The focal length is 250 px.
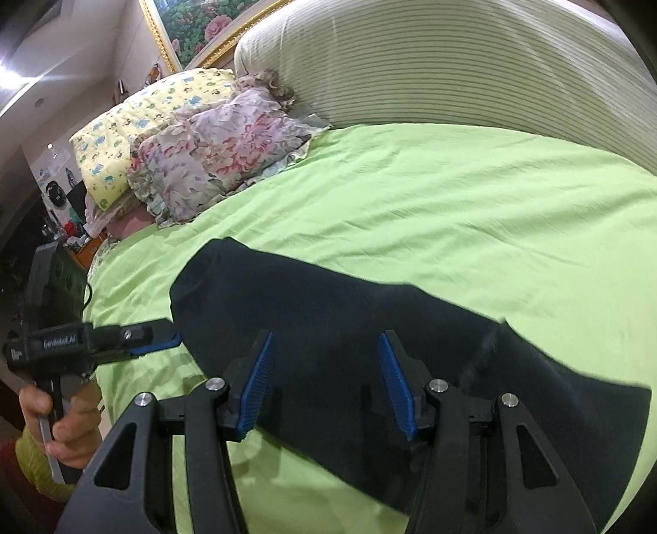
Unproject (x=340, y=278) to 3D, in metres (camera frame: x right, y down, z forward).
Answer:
(0.010, 0.010, 0.223)

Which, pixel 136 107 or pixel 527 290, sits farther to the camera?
pixel 136 107

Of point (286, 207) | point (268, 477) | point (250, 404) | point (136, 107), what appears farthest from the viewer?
point (136, 107)

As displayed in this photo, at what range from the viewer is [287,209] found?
38.1 cm

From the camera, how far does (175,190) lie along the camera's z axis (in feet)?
1.568

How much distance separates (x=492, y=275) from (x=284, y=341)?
0.190 m

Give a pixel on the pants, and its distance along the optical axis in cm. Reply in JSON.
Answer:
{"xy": [370, 350], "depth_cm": 17.0}

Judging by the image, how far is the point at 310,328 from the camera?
196mm

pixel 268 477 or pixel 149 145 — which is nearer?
pixel 268 477

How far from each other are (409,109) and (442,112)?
0.212 feet

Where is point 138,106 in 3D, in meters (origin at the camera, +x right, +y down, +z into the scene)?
(-0.523, -0.449, 0.448)

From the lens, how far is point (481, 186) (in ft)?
0.879

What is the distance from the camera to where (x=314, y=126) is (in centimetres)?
53.3

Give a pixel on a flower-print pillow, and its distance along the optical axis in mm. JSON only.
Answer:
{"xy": [217, 156], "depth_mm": 491}

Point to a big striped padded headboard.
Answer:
(452,61)

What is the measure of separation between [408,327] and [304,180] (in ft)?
1.118

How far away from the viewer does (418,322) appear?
0.170m

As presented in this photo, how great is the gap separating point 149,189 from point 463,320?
0.646 meters

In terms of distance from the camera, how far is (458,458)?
44mm

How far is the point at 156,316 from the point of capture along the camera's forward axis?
1.008ft
